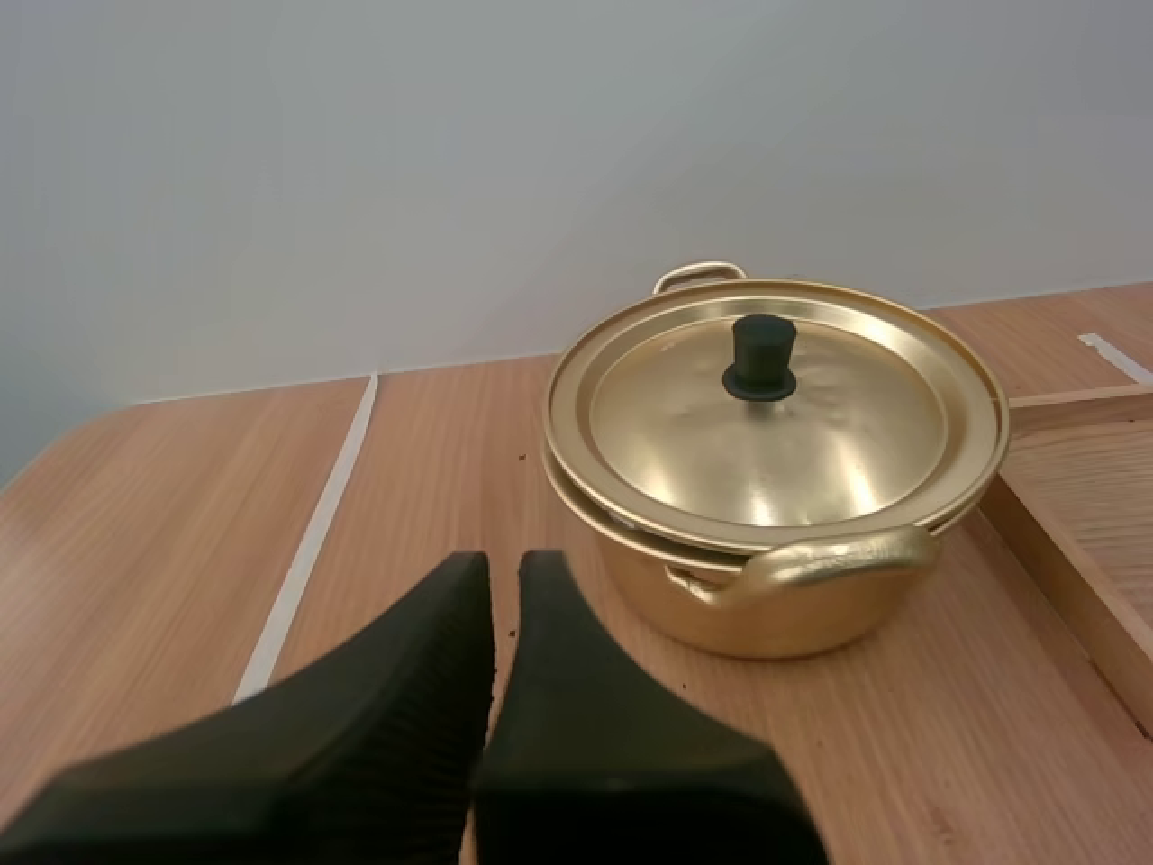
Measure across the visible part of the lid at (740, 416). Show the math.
Real span ~ 16.7 cm
Edges: (546, 416), (1007, 416)
Span in pixels = 1007 - 546 = 461 px
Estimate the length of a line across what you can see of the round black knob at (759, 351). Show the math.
Real span ~ 3.2 cm
Edges: (759, 314), (759, 400)
Span in pixels = 400 - 314 = 86 px
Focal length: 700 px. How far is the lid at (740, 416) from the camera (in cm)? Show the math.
Depth = focal length * real span / span in pixels = 700 * 16.7 / 461 = 25.4 cm
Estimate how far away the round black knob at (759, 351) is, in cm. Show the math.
Depth = focal length * real span / span in pixels = 700 * 3.2 / 86 = 26.0 cm
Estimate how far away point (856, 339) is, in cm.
30.4
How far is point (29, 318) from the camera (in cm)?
46.6
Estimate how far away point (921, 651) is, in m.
0.26
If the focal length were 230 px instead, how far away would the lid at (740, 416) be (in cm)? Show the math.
Depth = focal length * real span / span in pixels = 230 * 16.7 / 461 = 8.3 cm
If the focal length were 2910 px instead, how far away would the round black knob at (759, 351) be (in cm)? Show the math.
Depth = focal length * real span / span in pixels = 2910 * 3.2 / 86 = 108.3 cm
